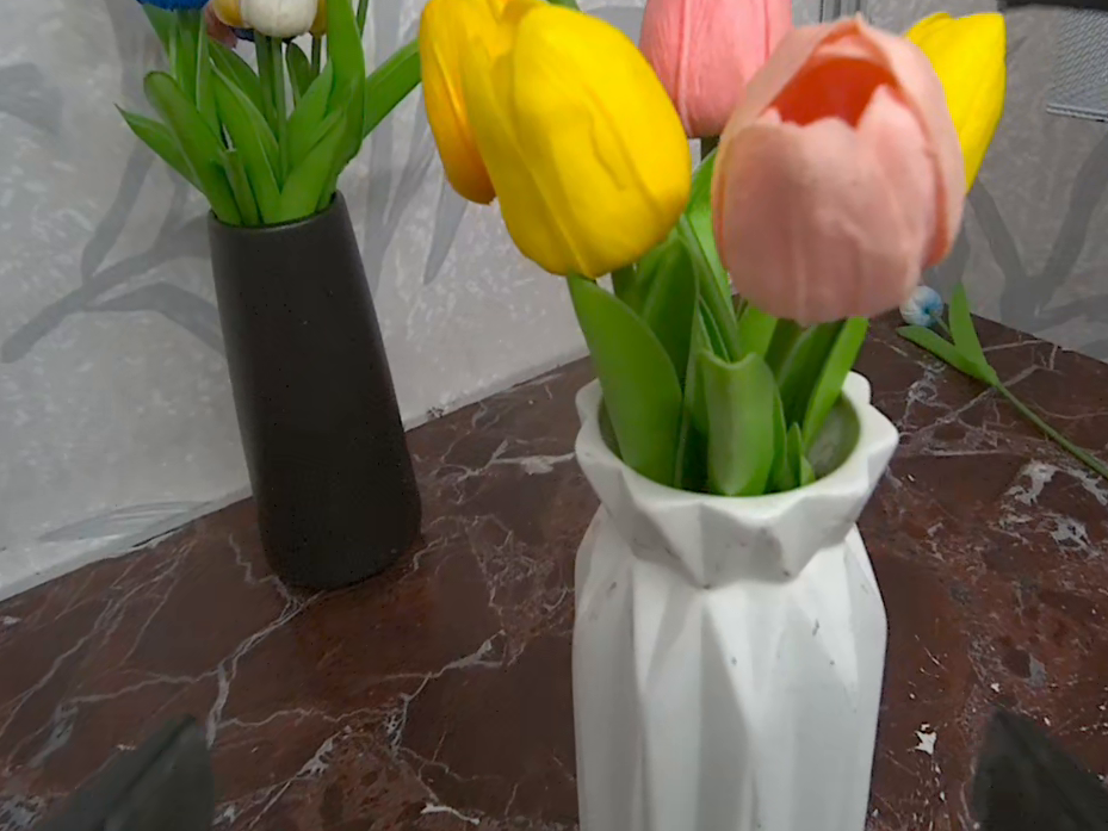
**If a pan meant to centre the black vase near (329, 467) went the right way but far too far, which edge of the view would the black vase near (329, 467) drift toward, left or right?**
right

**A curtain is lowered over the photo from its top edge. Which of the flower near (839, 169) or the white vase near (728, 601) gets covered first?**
the flower

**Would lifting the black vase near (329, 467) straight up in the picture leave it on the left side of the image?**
yes

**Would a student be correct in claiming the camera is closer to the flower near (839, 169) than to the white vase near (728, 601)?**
yes

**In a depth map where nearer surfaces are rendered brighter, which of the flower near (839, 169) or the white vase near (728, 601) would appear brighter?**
the flower

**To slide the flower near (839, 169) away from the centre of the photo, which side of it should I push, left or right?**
left

